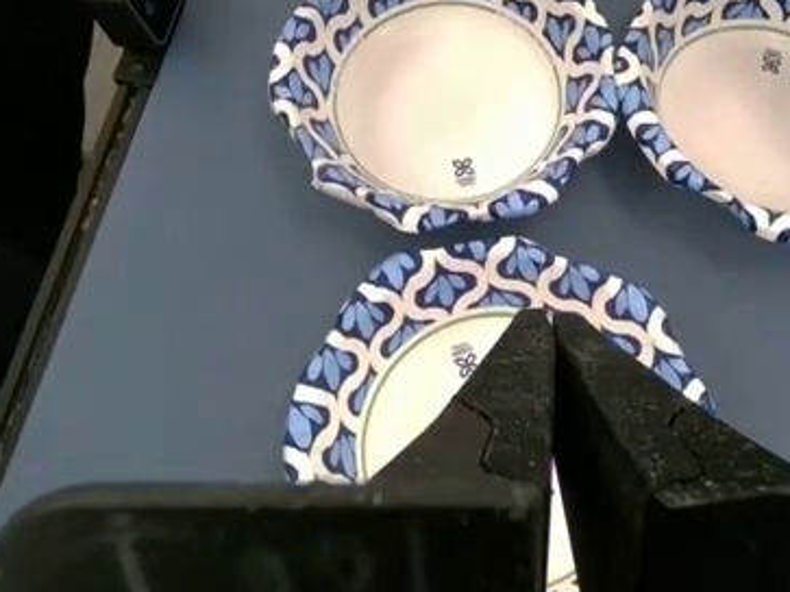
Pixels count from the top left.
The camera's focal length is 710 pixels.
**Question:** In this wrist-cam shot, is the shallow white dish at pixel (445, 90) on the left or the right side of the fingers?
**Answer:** left

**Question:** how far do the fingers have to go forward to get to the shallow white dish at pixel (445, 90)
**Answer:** roughly 28.8 cm

